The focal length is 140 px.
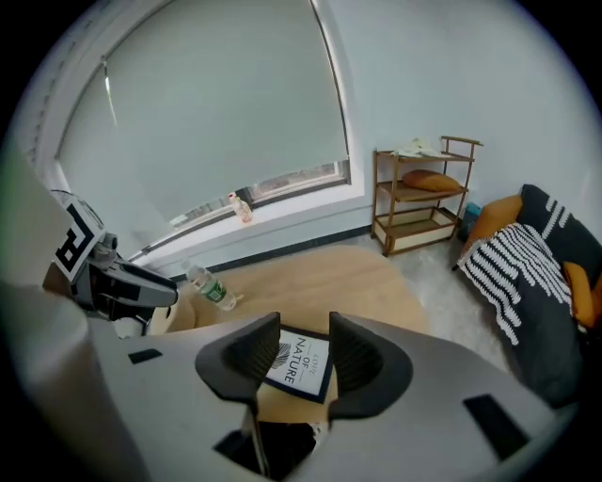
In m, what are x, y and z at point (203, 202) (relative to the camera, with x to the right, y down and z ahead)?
(-0.923, -0.356, 1.157)

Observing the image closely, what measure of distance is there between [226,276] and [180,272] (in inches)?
57.13

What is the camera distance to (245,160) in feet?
3.311

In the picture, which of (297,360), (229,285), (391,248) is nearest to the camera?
(297,360)

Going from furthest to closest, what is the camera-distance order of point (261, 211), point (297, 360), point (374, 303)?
point (261, 211), point (374, 303), point (297, 360)

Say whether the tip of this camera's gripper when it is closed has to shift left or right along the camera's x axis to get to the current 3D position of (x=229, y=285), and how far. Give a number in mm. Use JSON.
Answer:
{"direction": "left", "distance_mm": 312}

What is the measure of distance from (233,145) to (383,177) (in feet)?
3.929

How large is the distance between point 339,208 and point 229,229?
3.200 feet

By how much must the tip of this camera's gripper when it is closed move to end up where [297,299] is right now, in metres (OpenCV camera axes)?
(-0.009, 0.139, 0.340)

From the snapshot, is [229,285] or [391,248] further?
[391,248]

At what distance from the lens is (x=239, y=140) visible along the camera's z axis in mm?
910

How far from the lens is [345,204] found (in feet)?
3.617

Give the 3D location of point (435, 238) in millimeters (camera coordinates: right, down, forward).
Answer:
(1146, -21, 977)

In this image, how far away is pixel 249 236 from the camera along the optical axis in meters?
1.201

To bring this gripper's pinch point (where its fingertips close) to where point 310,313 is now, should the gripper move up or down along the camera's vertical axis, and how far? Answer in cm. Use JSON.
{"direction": "down", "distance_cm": 16.2}

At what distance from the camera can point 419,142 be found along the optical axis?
67.4 cm

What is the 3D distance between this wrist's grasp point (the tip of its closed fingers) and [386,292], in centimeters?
39.4

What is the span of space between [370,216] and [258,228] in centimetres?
98.9

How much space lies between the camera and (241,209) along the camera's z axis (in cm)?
113.5

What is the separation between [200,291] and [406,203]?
1566mm

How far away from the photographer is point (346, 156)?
108.7 cm

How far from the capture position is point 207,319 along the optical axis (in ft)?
1.514

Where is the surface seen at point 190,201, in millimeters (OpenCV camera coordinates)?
(-1060, -370, 1125)

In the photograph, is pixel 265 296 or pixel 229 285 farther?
pixel 229 285

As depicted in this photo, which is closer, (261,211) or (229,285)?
(229,285)

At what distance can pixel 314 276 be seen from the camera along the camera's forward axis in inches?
19.72

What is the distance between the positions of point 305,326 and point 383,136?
3.932 feet
